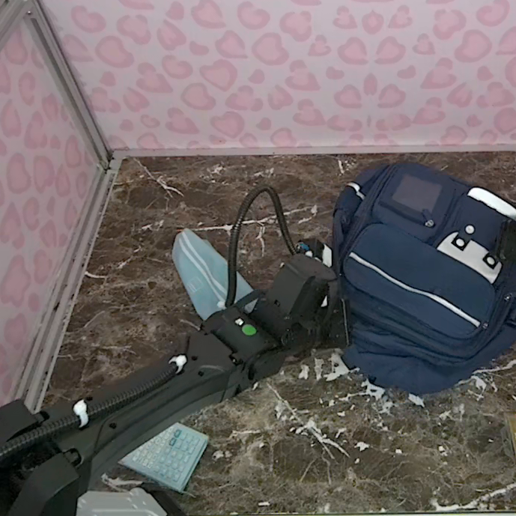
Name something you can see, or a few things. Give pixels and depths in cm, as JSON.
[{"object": "aluminium diagonal frame bar", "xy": [11, 1], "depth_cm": 91.3}]
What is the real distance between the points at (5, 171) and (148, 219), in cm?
26.6
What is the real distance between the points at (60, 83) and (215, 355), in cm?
76.6
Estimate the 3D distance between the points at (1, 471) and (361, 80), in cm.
87.4
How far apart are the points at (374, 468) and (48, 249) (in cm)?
72.6
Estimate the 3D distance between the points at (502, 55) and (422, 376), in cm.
63.1
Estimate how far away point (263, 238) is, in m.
1.088
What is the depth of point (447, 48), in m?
1.073
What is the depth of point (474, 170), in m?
1.196
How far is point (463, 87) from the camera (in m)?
1.145
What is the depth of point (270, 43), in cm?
106.8
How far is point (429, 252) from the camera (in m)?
0.966
